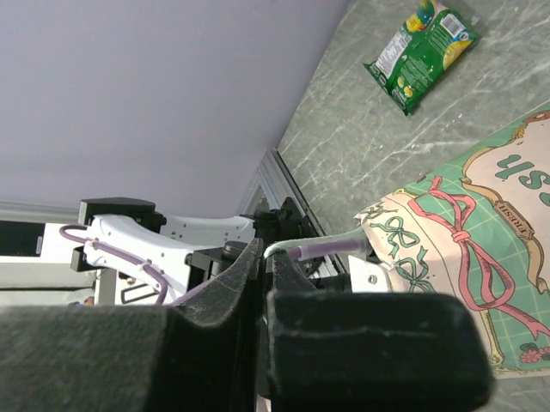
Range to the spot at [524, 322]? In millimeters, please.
179 mm
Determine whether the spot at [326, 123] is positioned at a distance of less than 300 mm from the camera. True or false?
False
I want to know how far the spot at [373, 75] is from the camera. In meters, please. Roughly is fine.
0.60 m
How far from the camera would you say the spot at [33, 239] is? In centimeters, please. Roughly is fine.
258 cm
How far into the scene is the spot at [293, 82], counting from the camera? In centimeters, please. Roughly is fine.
83 cm
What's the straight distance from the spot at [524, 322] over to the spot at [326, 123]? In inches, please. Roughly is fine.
24 in
